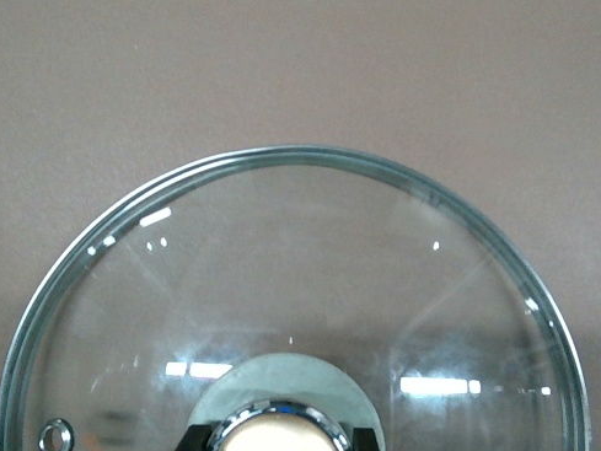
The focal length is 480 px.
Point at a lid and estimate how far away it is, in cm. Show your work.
Position in the image: (314, 278)
Edge pixels: (6, 362), (577, 362)
Span in pixels = 577 - 6 = 571 px
Actual span ≈ 23.4 cm
Distance from the camera = focal length * actual span / span in pixels = 480 * 23.4 / 571 = 19.7 cm
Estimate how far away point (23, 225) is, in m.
0.21
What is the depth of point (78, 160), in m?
0.21
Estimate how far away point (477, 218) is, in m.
0.20
